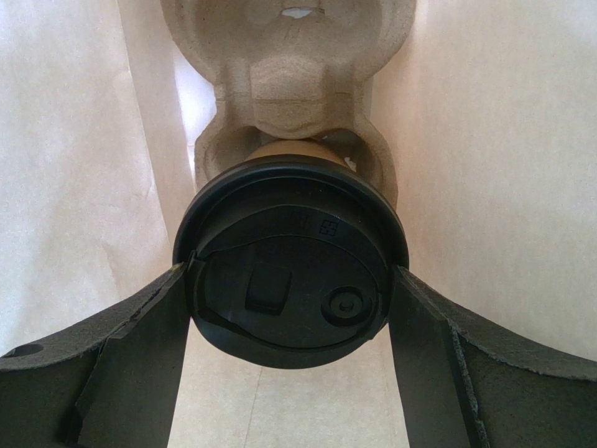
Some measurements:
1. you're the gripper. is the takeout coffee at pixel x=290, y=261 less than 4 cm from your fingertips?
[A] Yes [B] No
[A] Yes
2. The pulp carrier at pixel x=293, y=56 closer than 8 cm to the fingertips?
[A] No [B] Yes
[A] No
